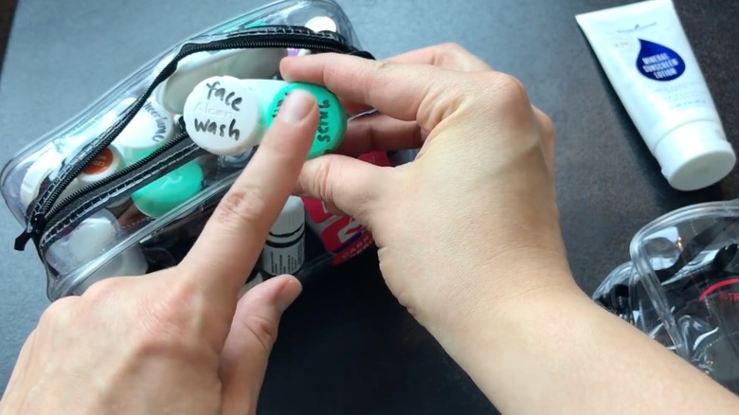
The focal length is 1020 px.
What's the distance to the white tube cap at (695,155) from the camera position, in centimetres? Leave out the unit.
47.7
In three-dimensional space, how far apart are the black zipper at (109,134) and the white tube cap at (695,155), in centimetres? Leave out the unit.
26.5
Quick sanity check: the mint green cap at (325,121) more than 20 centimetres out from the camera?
Yes
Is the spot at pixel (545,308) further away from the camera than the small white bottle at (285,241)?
No
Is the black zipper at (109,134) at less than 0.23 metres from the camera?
No
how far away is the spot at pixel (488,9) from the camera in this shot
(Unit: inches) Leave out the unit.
21.5
